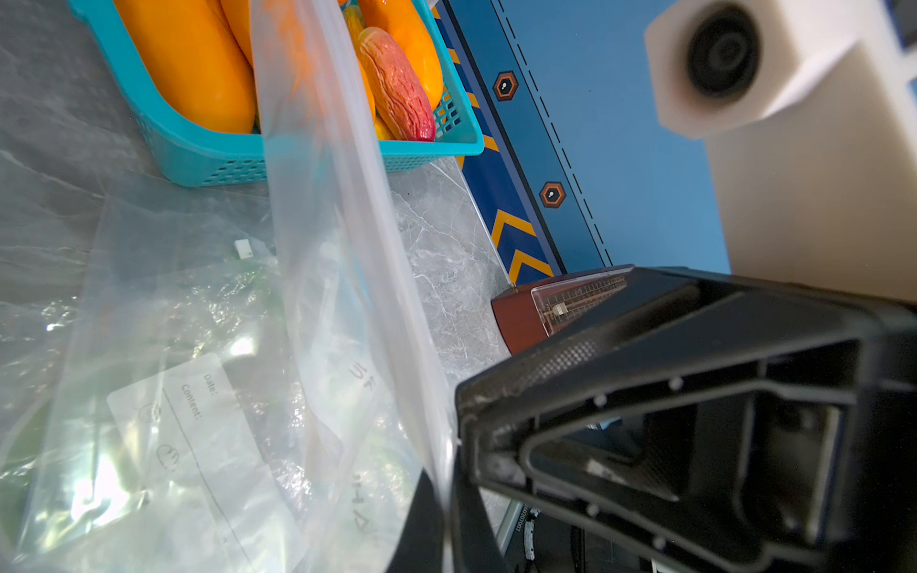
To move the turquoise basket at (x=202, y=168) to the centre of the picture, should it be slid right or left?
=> right
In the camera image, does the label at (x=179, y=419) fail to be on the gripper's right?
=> yes
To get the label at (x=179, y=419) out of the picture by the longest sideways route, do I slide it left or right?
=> right
